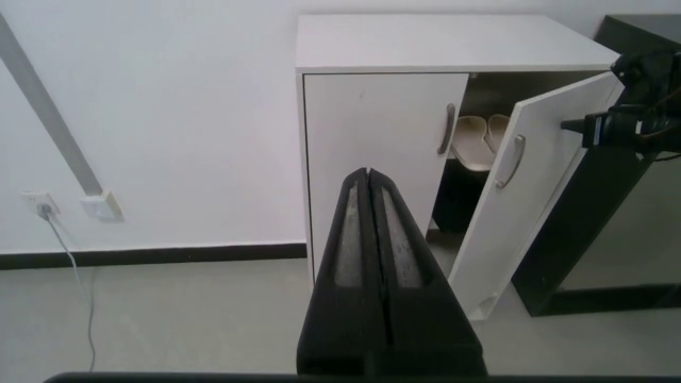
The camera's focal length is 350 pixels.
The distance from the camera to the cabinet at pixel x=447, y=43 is 0.655 metres.
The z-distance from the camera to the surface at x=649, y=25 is 0.796 metres.
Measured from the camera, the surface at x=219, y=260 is 1.334 metres away.
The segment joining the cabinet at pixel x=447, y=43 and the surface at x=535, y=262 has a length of 0.844 metres.
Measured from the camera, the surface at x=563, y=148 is 0.683 metres away.
